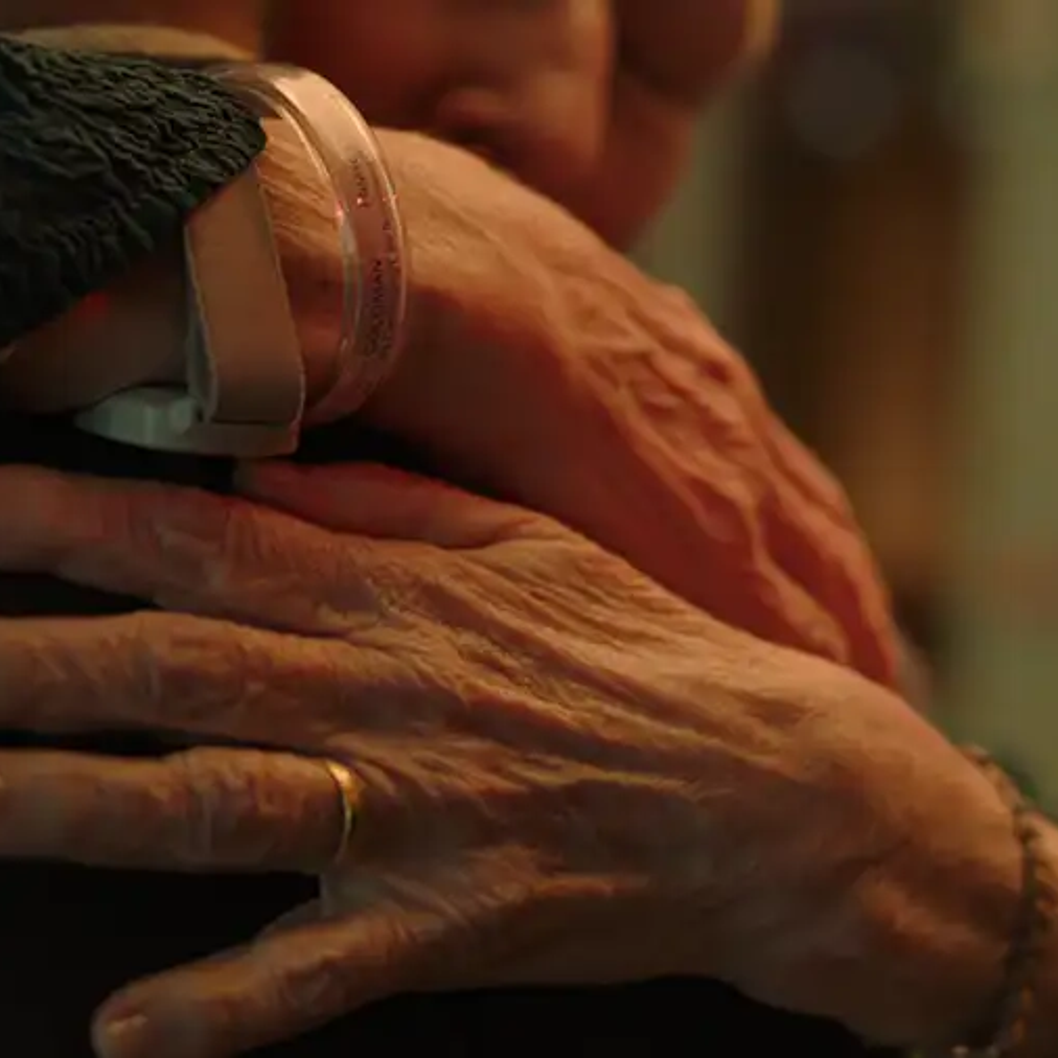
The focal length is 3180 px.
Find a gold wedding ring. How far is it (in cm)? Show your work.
Location: (348, 806)
Endpoints: (343, 764), (346, 858)
Apparent size = √((346 − 343)² + (858 − 764)²) = 94 px
Real size ≈ 1.7 cm
Distance from the camera = focal length × real size / apparent size = 3180 × 1.7 / 94 = 57.5 cm
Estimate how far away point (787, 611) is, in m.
0.696
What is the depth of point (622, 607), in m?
0.633
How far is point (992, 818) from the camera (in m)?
0.694
